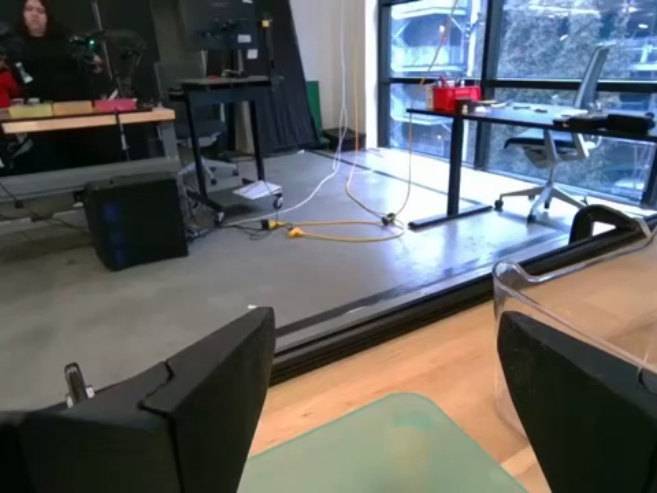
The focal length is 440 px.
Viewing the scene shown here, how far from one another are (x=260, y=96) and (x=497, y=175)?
233.0 centimetres

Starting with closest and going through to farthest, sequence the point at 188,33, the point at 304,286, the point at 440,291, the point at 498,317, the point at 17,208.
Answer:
the point at 498,317 < the point at 440,291 < the point at 304,286 < the point at 188,33 < the point at 17,208

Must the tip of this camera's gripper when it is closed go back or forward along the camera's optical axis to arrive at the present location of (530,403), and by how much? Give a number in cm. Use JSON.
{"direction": "back", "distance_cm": 2.1}

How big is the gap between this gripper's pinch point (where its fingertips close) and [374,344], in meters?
0.296

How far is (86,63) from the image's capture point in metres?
2.411

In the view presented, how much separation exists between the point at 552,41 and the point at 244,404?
162.15 inches

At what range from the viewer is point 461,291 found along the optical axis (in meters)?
0.455

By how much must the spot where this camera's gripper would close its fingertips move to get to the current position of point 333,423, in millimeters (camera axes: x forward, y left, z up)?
(122, 11, -73)

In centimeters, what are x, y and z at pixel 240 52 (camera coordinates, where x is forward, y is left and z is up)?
(306.1, 60.2, 132.7)

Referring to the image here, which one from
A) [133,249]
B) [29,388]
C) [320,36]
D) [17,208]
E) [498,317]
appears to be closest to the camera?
[498,317]

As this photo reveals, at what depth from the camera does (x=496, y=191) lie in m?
3.684

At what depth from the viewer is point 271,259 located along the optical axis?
8.714ft

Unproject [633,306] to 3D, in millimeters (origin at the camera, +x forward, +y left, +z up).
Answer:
(436, -310, -61)

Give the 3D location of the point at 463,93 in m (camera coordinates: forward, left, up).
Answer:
(2.575, -0.793, 0.895)

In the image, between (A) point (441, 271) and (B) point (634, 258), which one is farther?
(A) point (441, 271)

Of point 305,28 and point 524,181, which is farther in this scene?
point 305,28

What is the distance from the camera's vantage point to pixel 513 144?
3.154 metres

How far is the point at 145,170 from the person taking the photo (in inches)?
102.30

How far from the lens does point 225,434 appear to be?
0.254ft

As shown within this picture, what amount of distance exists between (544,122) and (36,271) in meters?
2.834

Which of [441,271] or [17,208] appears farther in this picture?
[17,208]

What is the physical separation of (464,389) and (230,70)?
10.501 feet

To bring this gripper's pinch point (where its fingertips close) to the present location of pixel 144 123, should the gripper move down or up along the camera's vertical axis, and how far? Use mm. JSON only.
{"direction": "up", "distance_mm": 732}

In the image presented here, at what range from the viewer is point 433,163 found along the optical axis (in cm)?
461.9

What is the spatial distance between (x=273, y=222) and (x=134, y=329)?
4.493 feet

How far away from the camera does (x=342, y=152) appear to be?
17.215ft

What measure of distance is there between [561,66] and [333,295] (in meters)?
2.709
